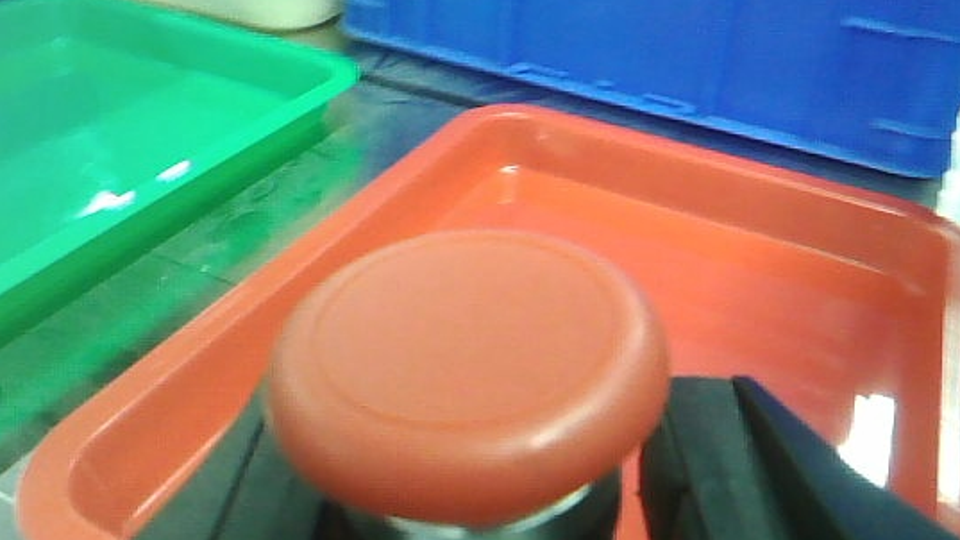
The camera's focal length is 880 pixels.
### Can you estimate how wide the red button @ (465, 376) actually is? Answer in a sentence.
The red button @ (465, 376) is approximately 3.8 centimetres in width.

